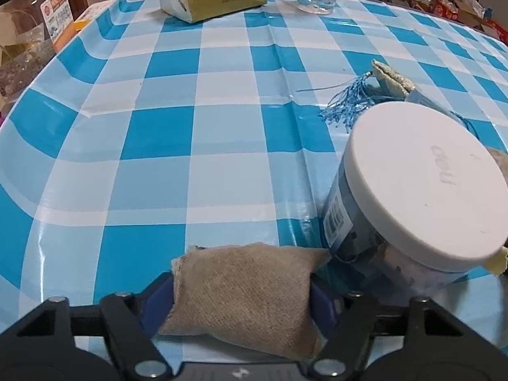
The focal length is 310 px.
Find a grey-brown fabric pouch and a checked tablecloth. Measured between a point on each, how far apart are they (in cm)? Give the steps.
Grey-brown fabric pouch: pixel (244, 296), depth ≈ 13.2 cm
Checked tablecloth: pixel (162, 137), depth ≈ 22.9 cm
Gap across the image ≈ 11.3 cm
Depth gap = 22.9 - 13.2 = 9.7 cm
Straight-line distance = √(gap across the image² + depth gap²) = √(11.3² + 9.7²) = 14.9 cm
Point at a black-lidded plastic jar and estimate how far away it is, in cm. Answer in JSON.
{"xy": [19, 31], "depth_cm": 20.3}
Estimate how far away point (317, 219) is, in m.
0.190
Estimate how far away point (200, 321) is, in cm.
13.2
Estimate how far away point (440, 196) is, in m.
0.114
